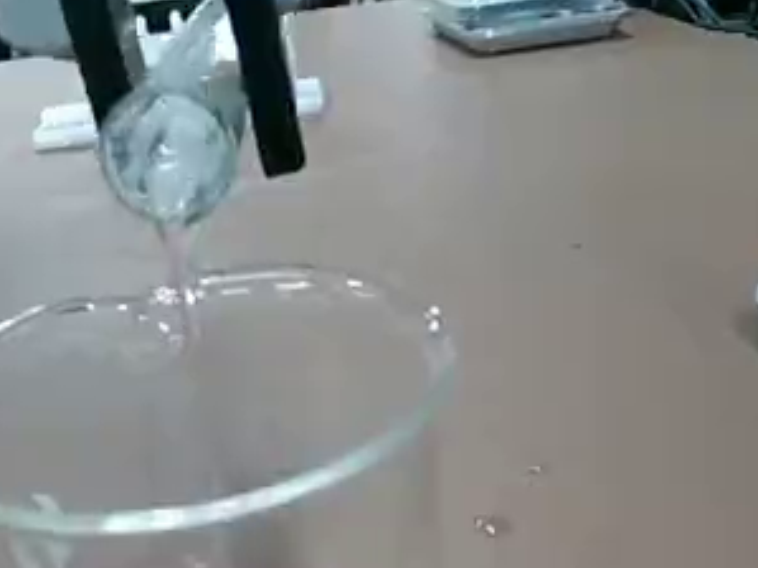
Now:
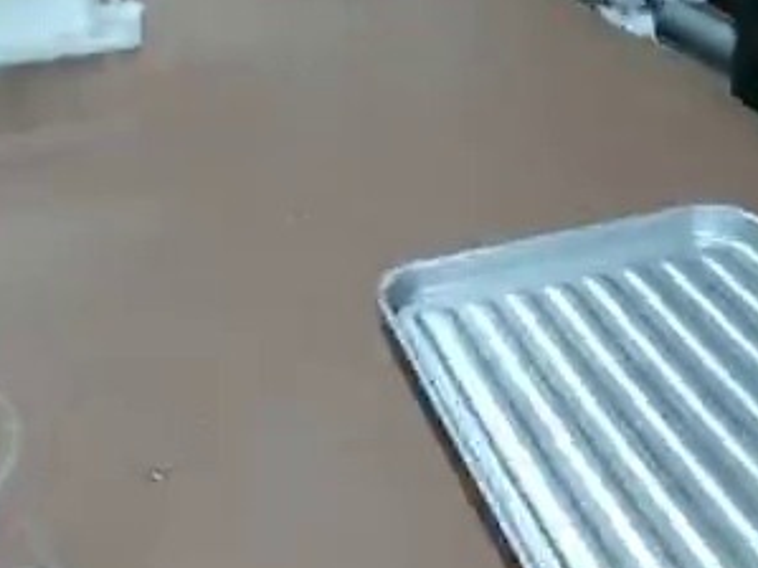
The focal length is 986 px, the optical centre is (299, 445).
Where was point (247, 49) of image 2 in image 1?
[448, 110]
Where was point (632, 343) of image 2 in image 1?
out of view
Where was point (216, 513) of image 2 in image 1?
out of view
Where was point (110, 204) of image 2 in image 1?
[328, 235]
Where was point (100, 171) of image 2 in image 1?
[306, 208]
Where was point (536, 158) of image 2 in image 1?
out of view
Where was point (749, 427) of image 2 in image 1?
out of view
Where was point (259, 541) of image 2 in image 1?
out of view
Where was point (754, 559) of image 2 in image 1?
out of view
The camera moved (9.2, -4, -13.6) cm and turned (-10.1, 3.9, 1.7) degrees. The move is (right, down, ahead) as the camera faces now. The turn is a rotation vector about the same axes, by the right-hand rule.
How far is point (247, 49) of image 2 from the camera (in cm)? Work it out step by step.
In image 1: (448, 110)
Lens distortion: small
Corrected for the turn = (448, 110) rotated by (10.1, -3.9, -1.7) degrees = (376, -99)
Parallax in y = -99 - 49 = -148 px
Pixels from centre = -99 - 445 = -544 px
Depth = (focal length * move down - pixels from centre * move ahead) / parallax = (986 * (-4) - (-544) * (-13.6)) / (-148) = (-3944 - 7398.4) / (-148) = -11342.4 / (-148) = 76.6 cm
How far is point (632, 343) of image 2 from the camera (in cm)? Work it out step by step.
In image 1: out of view, so can't triangulate
Depth: about 43.1 cm
